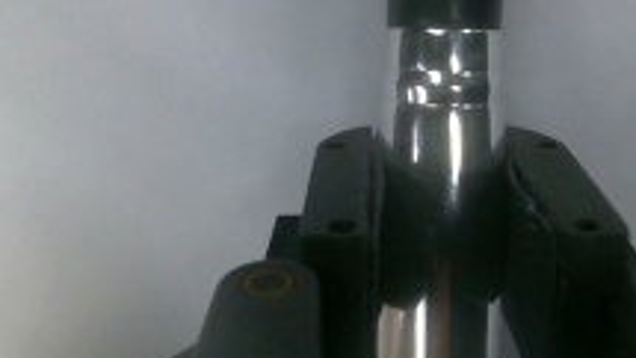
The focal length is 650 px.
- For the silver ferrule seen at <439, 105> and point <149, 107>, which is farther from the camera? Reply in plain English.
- Of the two, the silver ferrule seen at <439, 105> and point <149, 107>, the farther is point <149, 107>.
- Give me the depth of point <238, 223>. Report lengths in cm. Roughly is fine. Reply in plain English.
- From the viewpoint of this photo, point <238, 223> is 12 cm away.
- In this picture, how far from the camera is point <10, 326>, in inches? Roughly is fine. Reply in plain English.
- Along the camera's viewing axis, point <10, 326> is 5 in out.
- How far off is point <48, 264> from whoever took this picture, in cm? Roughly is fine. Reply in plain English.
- The distance from the camera to point <48, 264> is 13 cm.
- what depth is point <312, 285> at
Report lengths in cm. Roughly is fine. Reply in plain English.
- Measured from the camera, point <312, 285> is 7 cm away.
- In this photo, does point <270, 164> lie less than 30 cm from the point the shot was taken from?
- yep
